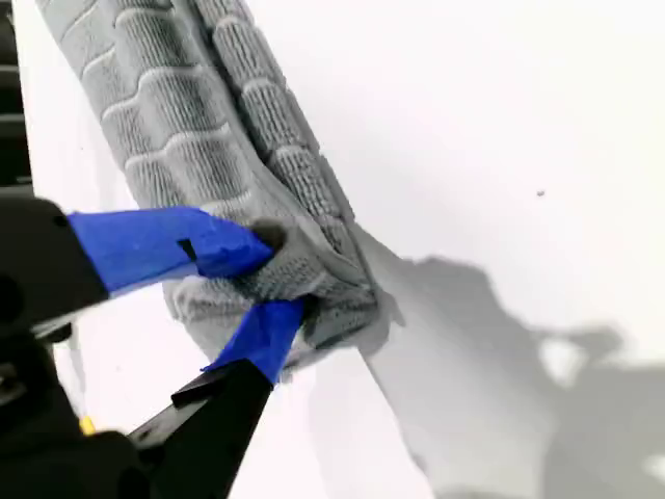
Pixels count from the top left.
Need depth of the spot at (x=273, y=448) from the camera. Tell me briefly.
Estimated at 20.7 cm.
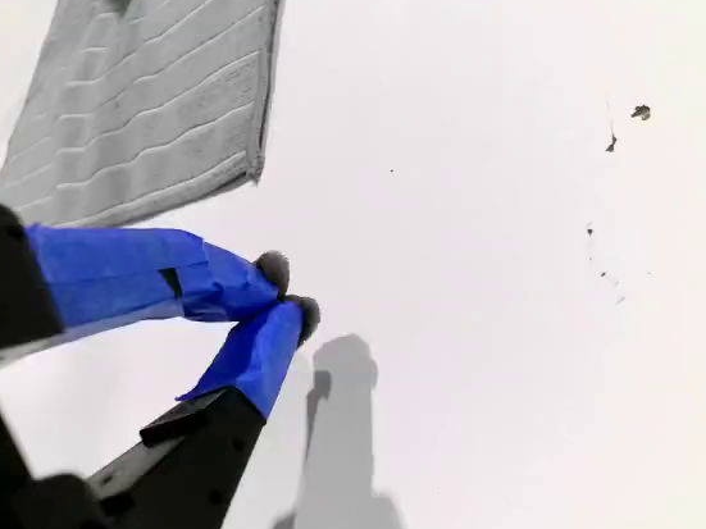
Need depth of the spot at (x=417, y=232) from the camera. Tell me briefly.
Estimated at 15.9 cm.
